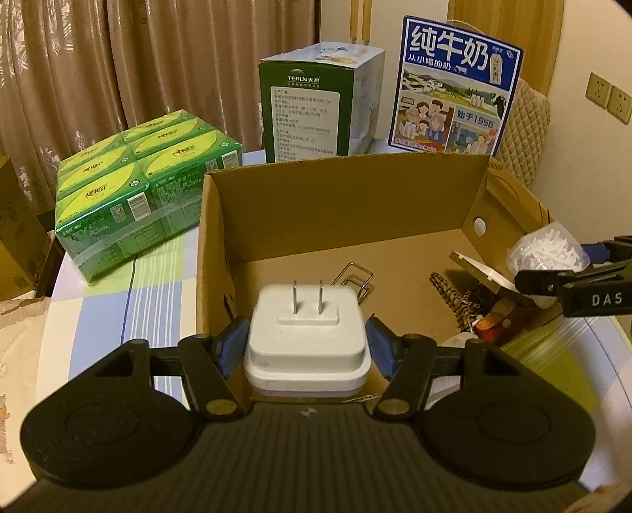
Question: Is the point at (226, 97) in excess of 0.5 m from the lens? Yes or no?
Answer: Yes.

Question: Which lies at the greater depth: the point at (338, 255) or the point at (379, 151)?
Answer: Probably the point at (379, 151).

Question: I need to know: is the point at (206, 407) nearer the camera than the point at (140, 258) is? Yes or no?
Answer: Yes.

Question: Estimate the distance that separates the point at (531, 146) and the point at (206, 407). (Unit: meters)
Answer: Looks like 0.960 m.

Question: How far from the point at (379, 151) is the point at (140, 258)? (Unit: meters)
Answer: ~0.469 m

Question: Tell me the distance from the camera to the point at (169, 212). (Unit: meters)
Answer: 0.342 m from the camera.

